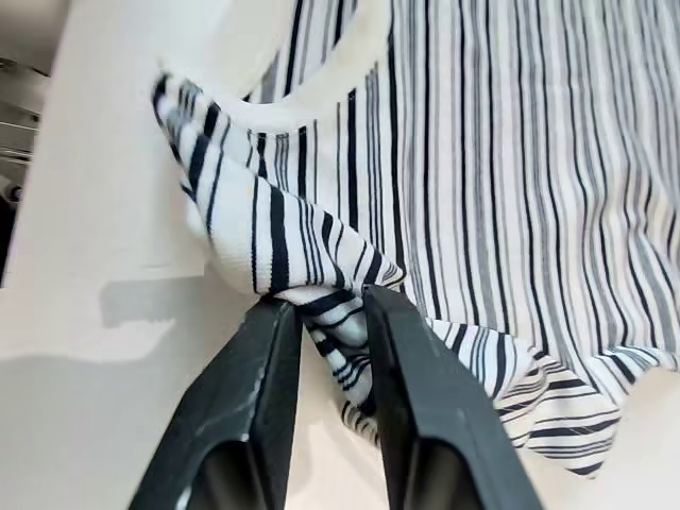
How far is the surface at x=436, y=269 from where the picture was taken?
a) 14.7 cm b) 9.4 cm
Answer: a
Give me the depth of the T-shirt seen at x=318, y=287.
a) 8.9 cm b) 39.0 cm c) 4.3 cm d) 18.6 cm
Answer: a
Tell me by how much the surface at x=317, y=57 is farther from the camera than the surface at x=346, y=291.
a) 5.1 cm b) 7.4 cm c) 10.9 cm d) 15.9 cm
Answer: a
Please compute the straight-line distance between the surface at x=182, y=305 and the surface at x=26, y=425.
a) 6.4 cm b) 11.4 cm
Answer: a
